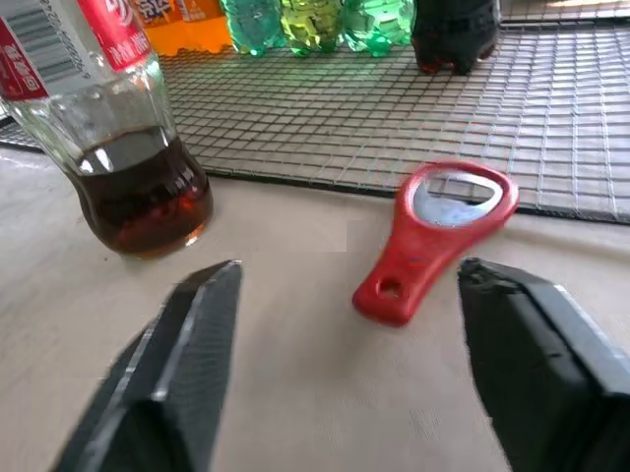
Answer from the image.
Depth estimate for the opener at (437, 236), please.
around 14.8 centimeters
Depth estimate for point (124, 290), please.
around 17.2 centimeters
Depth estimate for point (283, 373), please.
around 12.2 centimeters
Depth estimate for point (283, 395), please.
around 11.6 centimeters
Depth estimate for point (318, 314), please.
around 13.8 centimeters
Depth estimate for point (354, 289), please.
around 14.3 centimeters
